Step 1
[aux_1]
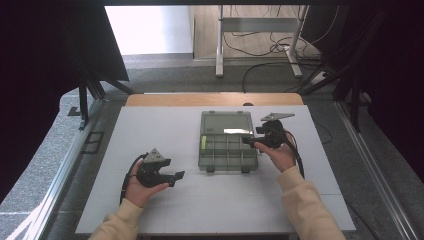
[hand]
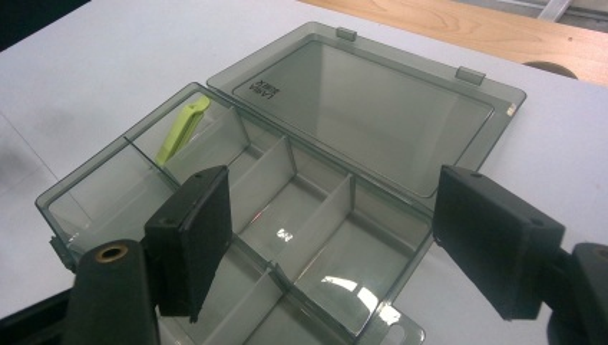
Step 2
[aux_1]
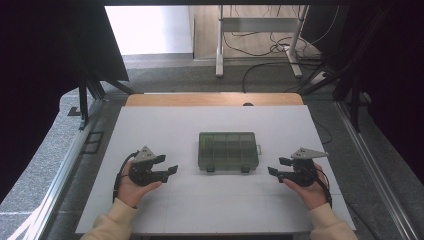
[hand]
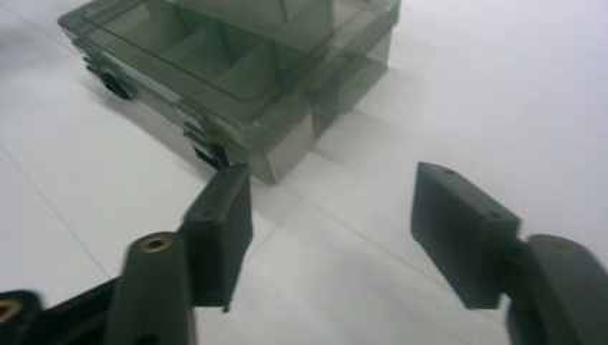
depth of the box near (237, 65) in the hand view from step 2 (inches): 6.6
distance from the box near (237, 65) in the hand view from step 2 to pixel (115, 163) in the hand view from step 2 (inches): 4.2
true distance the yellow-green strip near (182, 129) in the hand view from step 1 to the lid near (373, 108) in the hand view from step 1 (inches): 5.8
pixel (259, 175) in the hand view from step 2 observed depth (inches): 6.7
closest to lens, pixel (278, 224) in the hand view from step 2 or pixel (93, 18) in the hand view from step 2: pixel (278, 224) in the hand view from step 2
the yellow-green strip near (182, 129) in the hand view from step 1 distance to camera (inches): 9.0
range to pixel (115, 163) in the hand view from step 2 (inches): 8.0
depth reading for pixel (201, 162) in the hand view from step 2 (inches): 7.6
